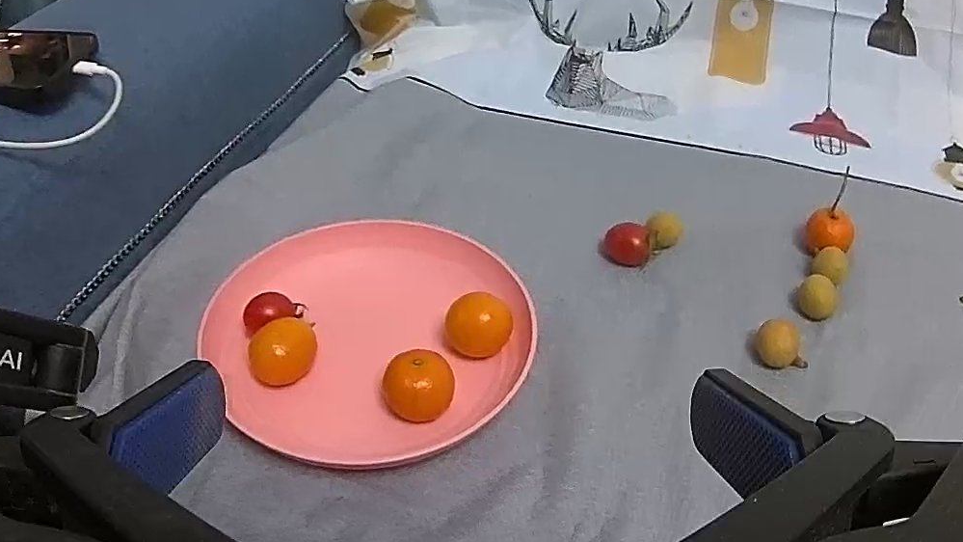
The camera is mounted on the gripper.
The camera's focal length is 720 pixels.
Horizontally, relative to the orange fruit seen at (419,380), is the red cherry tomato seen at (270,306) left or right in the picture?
Left

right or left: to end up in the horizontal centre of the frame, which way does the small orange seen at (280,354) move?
Right

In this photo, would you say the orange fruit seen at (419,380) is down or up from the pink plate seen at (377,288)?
Down

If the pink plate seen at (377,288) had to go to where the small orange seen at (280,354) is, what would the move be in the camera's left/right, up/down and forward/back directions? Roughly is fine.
Left: 5 cm, down: 3 cm and back: 7 cm

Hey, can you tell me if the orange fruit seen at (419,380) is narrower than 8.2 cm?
Yes

